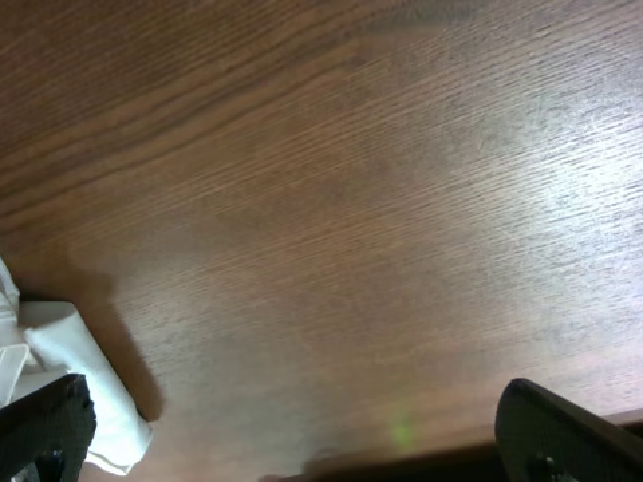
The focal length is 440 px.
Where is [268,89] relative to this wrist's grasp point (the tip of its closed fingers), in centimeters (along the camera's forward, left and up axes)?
(9.4, 1.7, 10.1)

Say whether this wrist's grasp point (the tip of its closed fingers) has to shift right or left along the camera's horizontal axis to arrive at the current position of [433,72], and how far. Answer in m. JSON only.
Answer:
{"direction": "right", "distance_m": 0.053}

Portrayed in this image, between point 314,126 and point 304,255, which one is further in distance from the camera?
point 304,255

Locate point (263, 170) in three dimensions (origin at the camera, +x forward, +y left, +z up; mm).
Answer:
(211, 29, 34)

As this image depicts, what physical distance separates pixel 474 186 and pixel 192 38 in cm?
14.6

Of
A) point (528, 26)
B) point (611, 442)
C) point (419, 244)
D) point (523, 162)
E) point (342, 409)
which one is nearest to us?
point (611, 442)

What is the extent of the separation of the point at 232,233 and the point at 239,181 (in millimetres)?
32

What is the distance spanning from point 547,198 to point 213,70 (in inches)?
6.65

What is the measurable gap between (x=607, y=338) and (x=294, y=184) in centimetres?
21.4

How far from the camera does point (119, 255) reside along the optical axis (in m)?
0.24

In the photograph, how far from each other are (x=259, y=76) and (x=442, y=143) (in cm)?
8.8

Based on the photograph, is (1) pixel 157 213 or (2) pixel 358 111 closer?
(2) pixel 358 111

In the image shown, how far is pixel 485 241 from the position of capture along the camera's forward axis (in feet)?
0.77

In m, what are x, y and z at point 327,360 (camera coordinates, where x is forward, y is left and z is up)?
(0.290, -0.004, -0.080)

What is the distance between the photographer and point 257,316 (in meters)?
0.27

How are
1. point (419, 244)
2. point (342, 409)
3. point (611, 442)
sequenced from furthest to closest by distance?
point (342, 409), point (419, 244), point (611, 442)

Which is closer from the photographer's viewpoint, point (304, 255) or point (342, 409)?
point (304, 255)

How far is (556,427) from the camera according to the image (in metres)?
0.08

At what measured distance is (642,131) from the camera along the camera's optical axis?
0.20m

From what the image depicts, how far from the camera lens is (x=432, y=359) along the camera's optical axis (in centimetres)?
28.7

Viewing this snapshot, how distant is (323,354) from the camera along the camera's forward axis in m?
0.29

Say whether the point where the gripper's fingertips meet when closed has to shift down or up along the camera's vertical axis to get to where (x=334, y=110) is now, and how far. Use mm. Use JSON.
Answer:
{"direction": "up", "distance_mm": 93}

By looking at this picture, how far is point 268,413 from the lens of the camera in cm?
32.6

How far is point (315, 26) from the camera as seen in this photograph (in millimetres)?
175

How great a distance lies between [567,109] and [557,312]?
4.89 inches

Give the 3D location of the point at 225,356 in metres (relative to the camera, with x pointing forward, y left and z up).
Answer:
(0.290, 0.065, -0.078)

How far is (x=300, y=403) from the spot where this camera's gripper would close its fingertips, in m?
0.24
